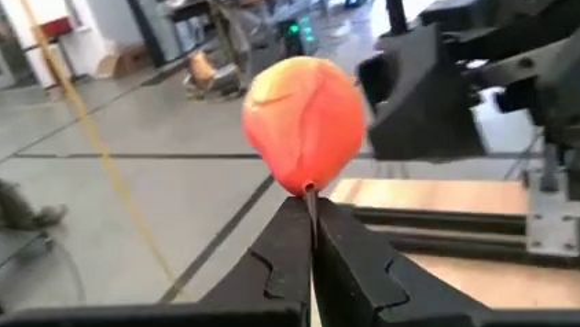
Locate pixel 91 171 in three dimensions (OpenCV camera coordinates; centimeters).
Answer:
(-171.0, 6.4, 373.4)

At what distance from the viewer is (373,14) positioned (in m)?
5.582

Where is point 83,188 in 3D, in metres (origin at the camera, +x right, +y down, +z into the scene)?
(-1.641, 0.200, 3.444)

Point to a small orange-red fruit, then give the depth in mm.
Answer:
(303, 124), 104 mm

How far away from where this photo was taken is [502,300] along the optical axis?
1.687 feet

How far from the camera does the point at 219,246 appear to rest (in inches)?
90.18

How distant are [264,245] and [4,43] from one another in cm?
723.9

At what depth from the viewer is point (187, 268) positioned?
2.197 metres

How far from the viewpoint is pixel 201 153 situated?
3428 mm

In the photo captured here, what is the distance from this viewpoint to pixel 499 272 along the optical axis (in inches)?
21.64

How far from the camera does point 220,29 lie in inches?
186.39

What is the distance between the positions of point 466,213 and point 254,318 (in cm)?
65.1

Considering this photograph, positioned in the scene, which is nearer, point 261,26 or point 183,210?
point 183,210

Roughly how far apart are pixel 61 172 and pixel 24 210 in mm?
1159

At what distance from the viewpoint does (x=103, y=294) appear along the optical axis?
2184 mm

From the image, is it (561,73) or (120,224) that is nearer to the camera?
(561,73)

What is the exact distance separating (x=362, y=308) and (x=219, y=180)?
291.9cm

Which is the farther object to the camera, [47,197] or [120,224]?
[47,197]
